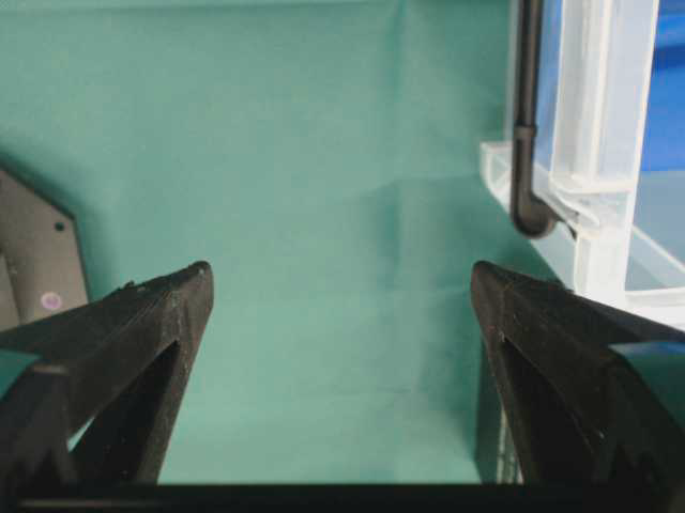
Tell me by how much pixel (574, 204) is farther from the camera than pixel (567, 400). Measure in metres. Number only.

0.131

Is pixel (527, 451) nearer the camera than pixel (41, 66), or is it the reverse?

pixel (527, 451)

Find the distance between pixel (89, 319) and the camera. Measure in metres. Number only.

0.119

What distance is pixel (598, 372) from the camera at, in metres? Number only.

0.096

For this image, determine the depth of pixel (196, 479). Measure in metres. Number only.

0.466

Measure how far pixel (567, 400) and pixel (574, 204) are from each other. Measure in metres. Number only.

0.145

